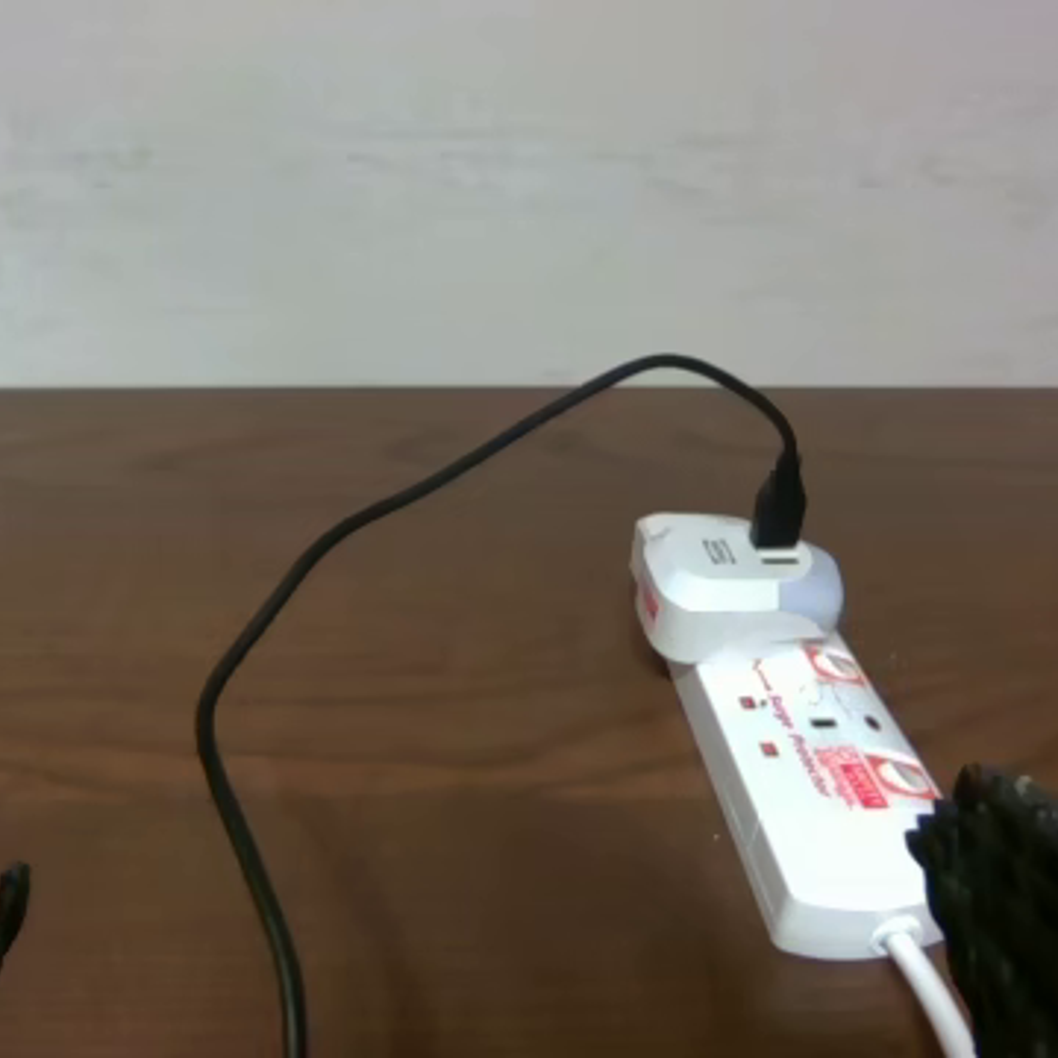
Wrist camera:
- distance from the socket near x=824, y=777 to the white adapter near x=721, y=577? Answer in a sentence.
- The Euclidean distance from the socket near x=824, y=777 to the white adapter near x=721, y=577 measures 7.5cm.
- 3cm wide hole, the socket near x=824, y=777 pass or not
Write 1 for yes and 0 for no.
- 0
